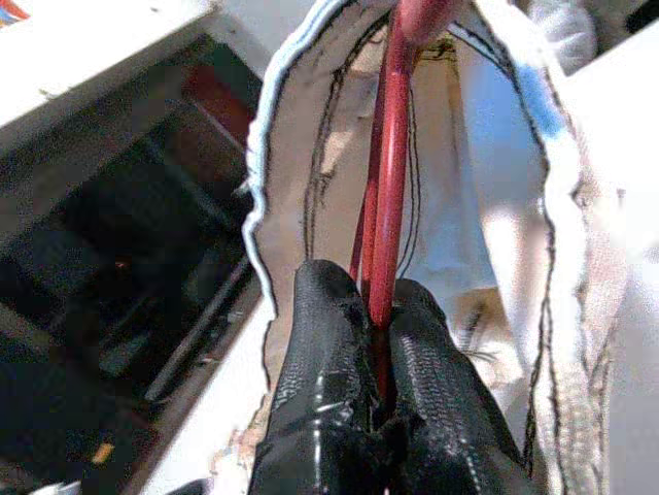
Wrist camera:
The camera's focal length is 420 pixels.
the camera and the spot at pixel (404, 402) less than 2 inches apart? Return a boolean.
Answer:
false
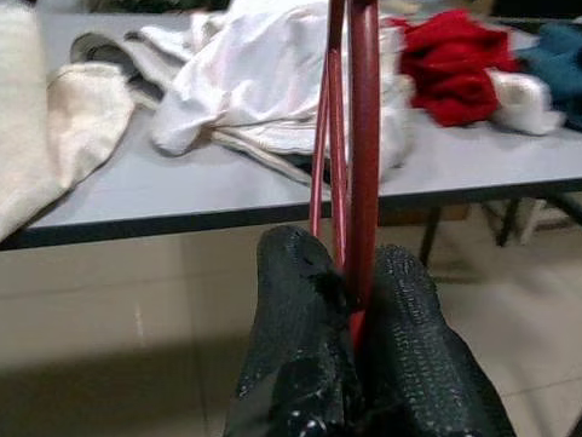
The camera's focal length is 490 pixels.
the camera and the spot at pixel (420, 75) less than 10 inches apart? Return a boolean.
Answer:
false
